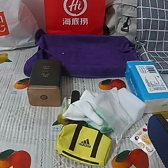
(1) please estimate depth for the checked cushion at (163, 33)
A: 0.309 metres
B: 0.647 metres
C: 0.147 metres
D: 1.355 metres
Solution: B
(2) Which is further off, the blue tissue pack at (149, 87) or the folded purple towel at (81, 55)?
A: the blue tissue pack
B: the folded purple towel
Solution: B
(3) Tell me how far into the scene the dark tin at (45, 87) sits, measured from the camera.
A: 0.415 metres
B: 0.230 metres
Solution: A
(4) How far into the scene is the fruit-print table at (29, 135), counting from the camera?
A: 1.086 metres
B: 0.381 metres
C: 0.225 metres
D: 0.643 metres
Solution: B
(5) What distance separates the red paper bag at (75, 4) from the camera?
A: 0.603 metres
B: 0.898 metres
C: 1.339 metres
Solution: A
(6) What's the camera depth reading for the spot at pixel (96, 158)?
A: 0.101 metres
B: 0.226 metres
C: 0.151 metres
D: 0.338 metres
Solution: D
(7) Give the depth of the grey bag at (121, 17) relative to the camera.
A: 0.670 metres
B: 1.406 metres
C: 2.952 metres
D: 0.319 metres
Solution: A
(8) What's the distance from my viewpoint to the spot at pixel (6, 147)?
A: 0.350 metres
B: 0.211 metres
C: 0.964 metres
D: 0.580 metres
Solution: A
